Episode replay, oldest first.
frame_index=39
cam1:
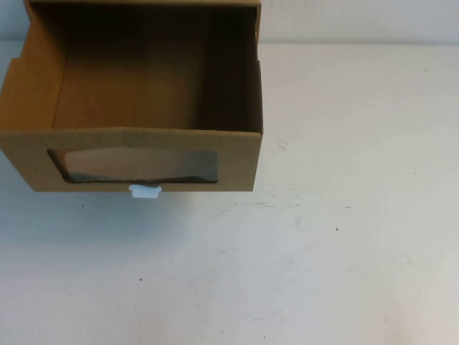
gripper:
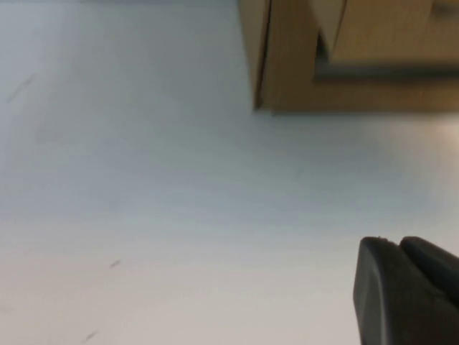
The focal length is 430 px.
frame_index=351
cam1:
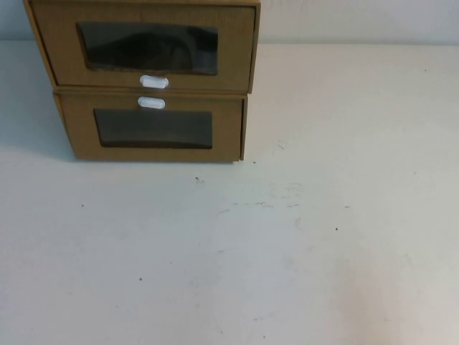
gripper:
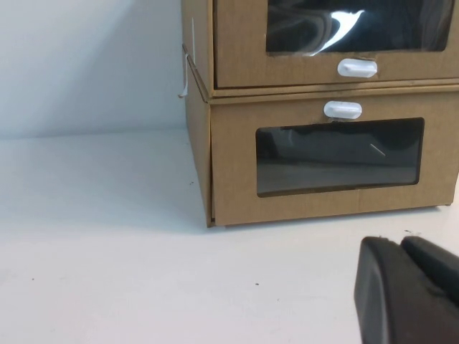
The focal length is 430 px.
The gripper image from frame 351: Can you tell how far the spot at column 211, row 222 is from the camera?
About 45.3 centimetres
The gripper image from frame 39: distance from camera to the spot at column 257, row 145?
About 38.9 centimetres
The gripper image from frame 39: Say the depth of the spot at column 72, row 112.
About 41.2 centimetres
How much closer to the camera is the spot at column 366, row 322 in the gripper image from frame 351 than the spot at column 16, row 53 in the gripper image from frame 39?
38.8 centimetres
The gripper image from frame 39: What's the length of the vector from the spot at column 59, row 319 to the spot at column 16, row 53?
About 36.1 centimetres
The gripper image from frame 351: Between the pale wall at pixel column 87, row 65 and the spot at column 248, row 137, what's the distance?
About 35.2 centimetres
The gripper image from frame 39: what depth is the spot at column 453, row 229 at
About 31.5 centimetres
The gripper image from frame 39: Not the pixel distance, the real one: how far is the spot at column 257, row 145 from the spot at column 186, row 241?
About 12.9 centimetres
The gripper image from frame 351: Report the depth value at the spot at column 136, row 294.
About 36.5 centimetres
